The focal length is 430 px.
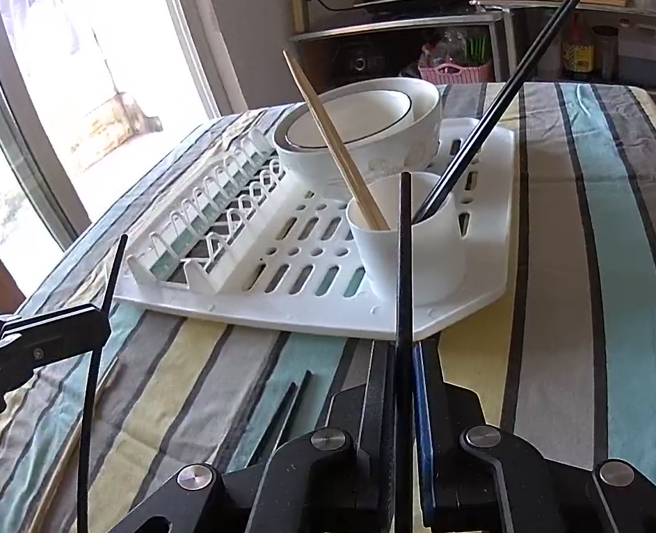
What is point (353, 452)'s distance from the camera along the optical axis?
0.078 meters

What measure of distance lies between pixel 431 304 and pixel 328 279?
88 millimetres

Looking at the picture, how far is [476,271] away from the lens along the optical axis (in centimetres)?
26.7

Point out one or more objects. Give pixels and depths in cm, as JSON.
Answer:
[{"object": "white drying rack", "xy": [472, 307], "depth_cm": 24.5}, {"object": "white cup", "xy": [436, 257], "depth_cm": 24.6}]

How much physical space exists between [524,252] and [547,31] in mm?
160

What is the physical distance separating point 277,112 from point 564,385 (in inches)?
23.34

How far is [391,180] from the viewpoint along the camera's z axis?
282mm

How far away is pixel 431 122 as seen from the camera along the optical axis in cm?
32.4

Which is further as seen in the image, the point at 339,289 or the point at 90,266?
the point at 90,266

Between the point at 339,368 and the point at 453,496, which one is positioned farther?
the point at 339,368

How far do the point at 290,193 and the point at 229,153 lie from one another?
0.608 feet

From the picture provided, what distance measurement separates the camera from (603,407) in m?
0.185

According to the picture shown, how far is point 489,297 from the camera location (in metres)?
0.244

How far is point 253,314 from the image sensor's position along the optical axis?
30.7 centimetres

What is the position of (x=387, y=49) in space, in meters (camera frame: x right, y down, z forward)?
(0.187, -0.759, 1.358)

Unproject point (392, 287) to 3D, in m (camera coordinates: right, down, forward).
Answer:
(0.040, 0.013, 0.264)

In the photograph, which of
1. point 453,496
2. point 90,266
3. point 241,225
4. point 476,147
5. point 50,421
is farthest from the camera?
point 90,266

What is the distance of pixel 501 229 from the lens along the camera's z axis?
0.287 metres
